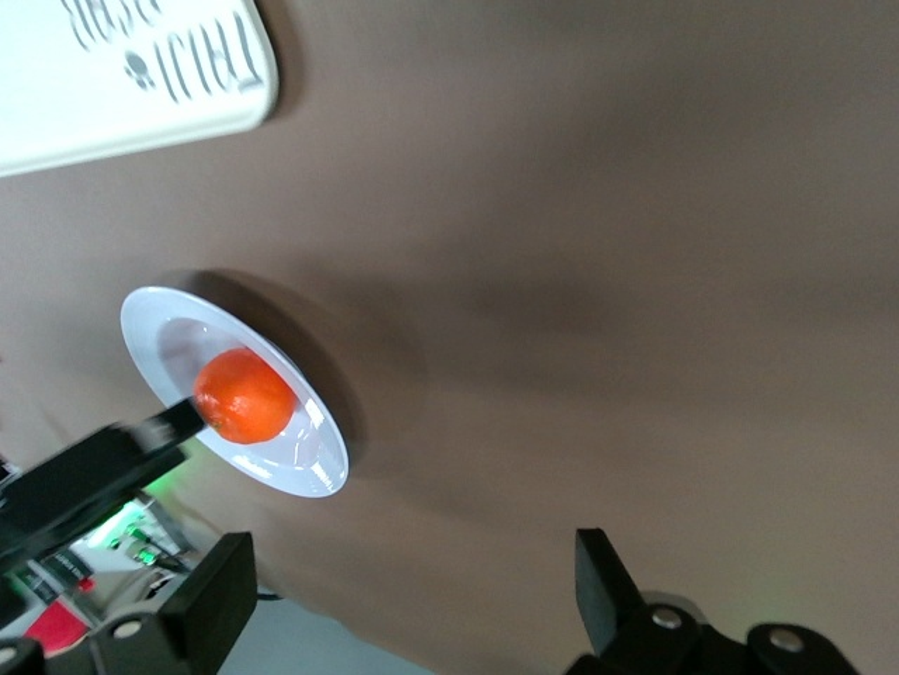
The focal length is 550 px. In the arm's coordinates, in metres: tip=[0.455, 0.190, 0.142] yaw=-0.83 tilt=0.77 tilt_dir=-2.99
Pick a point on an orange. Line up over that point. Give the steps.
Orange: pixel (242, 397)
Going straight down, the gripper lands at: (570, 285)
Error right in the image ≈ -0.207 m
Error up in the image ≈ -0.135 m
Image right, in the arm's axes = (cos(yaw), sin(yaw)) = (cos(-0.83), sin(-0.83)) = (0.675, -0.738)
Image up, in the arm's axes = (-sin(yaw), cos(yaw)) = (0.738, 0.675)
Move = error right × image right + error up × image up = -0.207 × (0.675, -0.738) + (-0.135) × (0.738, 0.675) = (-0.239, 0.062) m
Target = tip + move = (0.455, 0.190) + (-0.239, 0.062) = (0.216, 0.252) m
Length of the move = √((-0.239)² + 0.062²) = 0.247 m
Lined up before the move (within 0.02 m)? 0.247 ≥ 0.02, so no
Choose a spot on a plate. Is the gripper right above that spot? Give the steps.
Plate: pixel (176, 331)
Going straight down, the gripper lands at: (570, 285)
Error right in the image ≈ -0.294 m
Error up in the image ≈ -0.123 m
Image right, in the arm's axes = (cos(yaw), sin(yaw)) = (cos(-0.83), sin(-0.83)) = (0.675, -0.738)
Image up, in the arm's axes = (-sin(yaw), cos(yaw)) = (0.738, 0.675)
Move = error right × image right + error up × image up = -0.294 × (0.675, -0.738) + (-0.123) × (0.738, 0.675) = (-0.289, 0.134) m
Target = tip + move = (0.455, 0.190) + (-0.289, 0.134) = (0.166, 0.324) m
Length of the move = √((-0.289)² + 0.134²) = 0.319 m
Lined up (within 0.02 m)? 0.319 ≥ 0.02, so no
